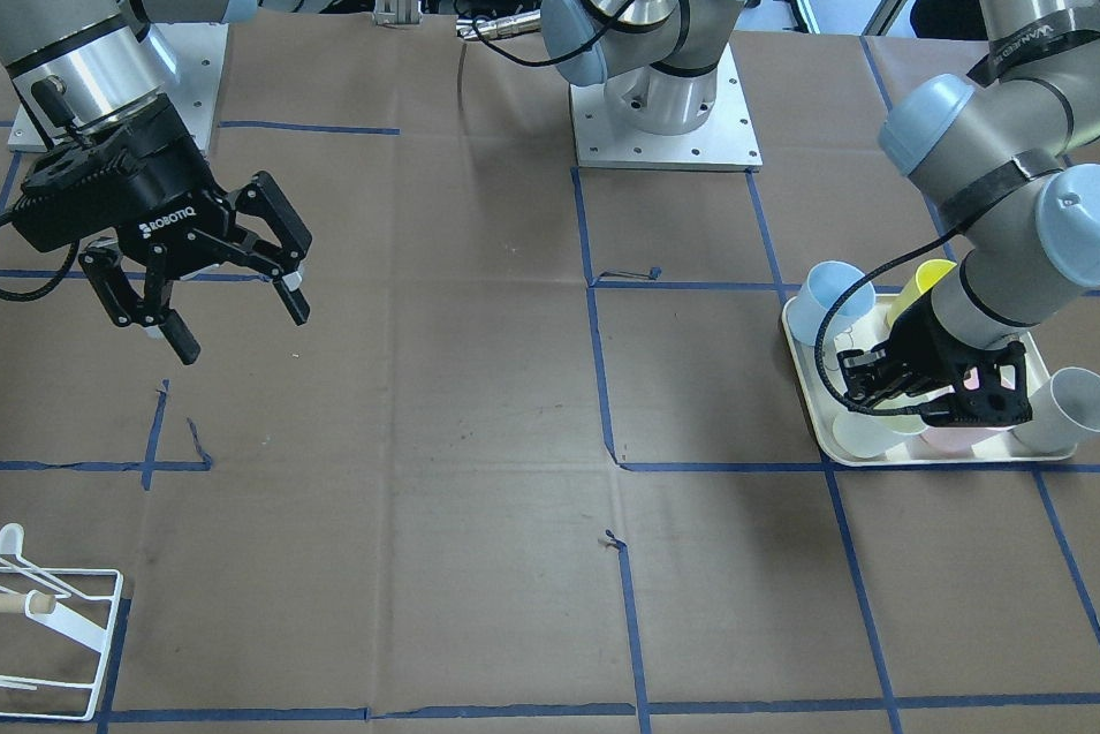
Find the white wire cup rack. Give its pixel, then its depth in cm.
(5, 636), 74.7 cm
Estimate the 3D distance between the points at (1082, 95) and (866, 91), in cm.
58.9
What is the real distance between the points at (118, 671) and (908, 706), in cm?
74.3
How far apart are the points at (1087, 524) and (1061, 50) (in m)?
0.527
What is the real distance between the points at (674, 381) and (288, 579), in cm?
47.4
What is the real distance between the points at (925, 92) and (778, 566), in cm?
47.0
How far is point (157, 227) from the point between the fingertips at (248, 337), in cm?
9.9
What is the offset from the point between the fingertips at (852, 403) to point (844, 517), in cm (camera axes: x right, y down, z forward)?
-0.2, 12.2, 1.3
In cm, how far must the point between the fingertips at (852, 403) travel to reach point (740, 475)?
13.7
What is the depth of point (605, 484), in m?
0.858
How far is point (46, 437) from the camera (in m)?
0.856
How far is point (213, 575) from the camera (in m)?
0.793
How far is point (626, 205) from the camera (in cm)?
104.7
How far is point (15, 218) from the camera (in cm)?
44.7
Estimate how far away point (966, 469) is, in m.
0.881
